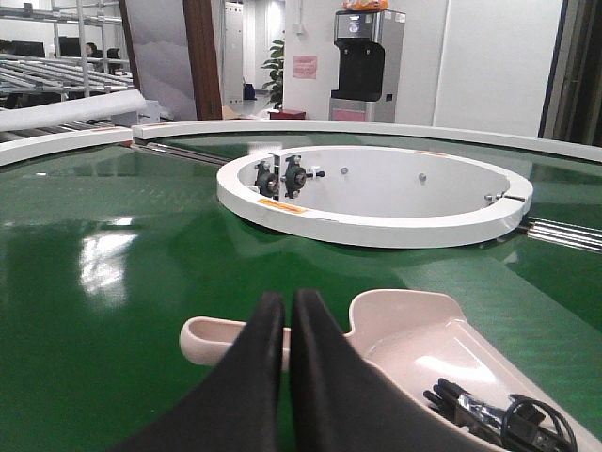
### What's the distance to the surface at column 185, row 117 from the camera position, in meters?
The depth is 2.091 meters.

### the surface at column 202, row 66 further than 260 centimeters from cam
no

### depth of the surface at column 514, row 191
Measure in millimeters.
About 826 millimeters.

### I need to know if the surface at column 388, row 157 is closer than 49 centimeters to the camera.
no

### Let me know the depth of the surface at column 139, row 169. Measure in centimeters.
Approximately 104.6 centimeters.

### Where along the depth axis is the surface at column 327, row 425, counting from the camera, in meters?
0.068 meters, roughly.

